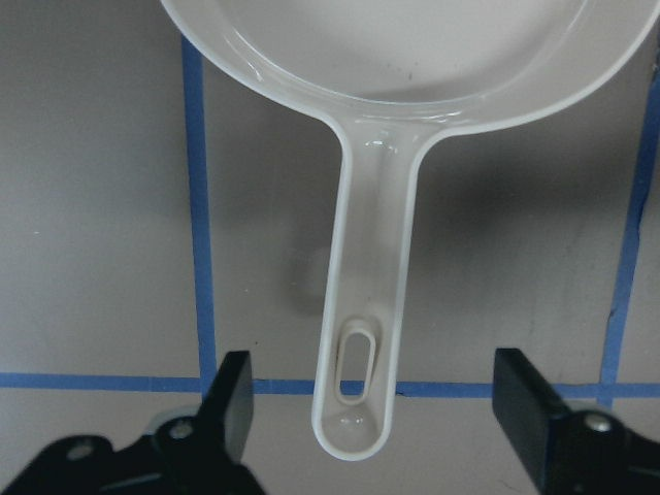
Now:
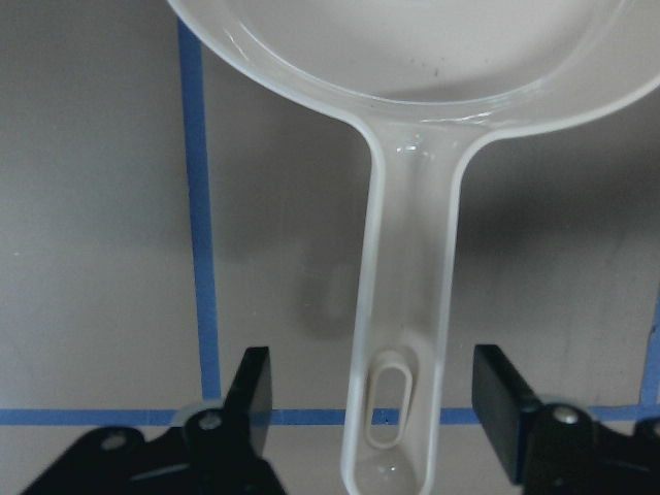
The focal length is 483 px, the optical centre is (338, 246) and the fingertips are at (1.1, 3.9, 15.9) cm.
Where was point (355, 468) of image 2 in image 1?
[323, 421]
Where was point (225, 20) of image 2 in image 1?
[223, 27]
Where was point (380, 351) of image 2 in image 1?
[348, 319]
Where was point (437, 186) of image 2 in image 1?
[398, 176]
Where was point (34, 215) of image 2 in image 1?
[52, 197]
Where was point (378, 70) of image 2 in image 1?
[358, 73]
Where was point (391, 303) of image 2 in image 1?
[357, 277]
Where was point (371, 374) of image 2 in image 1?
[340, 339]
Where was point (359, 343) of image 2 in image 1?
[328, 310]
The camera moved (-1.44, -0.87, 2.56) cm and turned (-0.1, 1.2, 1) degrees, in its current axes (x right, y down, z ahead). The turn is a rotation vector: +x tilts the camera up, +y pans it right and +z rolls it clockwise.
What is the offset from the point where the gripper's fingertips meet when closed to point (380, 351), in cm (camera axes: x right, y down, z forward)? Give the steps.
Same point in image 1: (348, 319)
Lens distortion: small
With the camera's turn undone = (348, 319) rotated by (0.1, -1.2, -1) degrees = (339, 318)
Disparity in x = 339 − 380 = -41 px
Pixels from centre = 339 − 338 = 1 px
Depth = (focal length × move right − pixels from centre × move ahead) ÷ disparity = (483 × (-1.44) − 1 × 2.56) ÷ (-41) = (-695.52 − 2.56) ÷ (-41) = -698.08 ÷ (-41) = 17.0 cm
Right of the camera = (x − centre x) × depth ÷ focal length = (380 − 338) × 17.0 ÷ 483 = 1.5 cm
Down from the camera = (y − centre y) × depth ÷ focal length = (351 − 246) × 17.0 ÷ 483 = 3.7 cm
Offset = (right, down, depth) − fingertips = (1.5, 3.7, 17.0) − (1.1, 3.9, 15.9) = (0.4, -0.2, 1.1) cm
If I closed now, would that point be between the fingertips? maybe
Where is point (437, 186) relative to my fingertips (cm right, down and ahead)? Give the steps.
Same point in image 1: (398, 176)
Lens distortion: small
With the camera's turn undone = (398, 176) rotated by (0.1, -1.2, -1) degrees = (387, 174)
Disparity in x = 387 − 437 = -50 px
Pixels from centre = 387 − 338 = 49 px
Depth = (focal length × move right − pixels from centre × move ahead) ÷ disparity = (483 × (-1.44) − 49 × 2.56) ÷ (-50) = (-695.52 − 125.44) ÷ (-50) = -820.96 ÷ (-50) = 16.4 cm
Right of the camera = (x − centre x) × depth ÷ focal length = (437 − 338) × 16.4 ÷ 483 = 3.4 cm
Down from the camera = (y − centre y) × depth ÷ focal length = (186 − 246) × 16.4 ÷ 483 = -2.0 cm
Offset = (right, down, depth) − fingertips = (3.4, -2.0, 16.4) − (1.1, 3.9, 15.9) = (2.3, -5.9, 0.5) cm
If I closed now, would that point be between the fingertips? no
